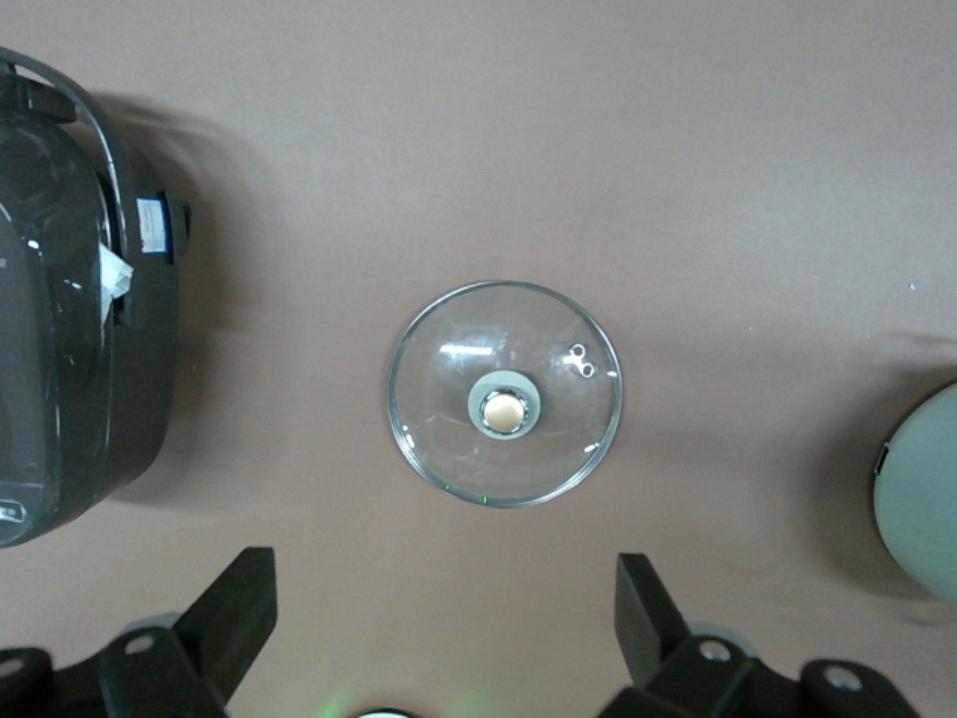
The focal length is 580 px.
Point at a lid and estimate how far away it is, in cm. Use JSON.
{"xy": [506, 392], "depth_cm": 55.3}
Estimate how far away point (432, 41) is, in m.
0.534
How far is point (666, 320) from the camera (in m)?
0.580
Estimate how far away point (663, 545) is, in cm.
63.0
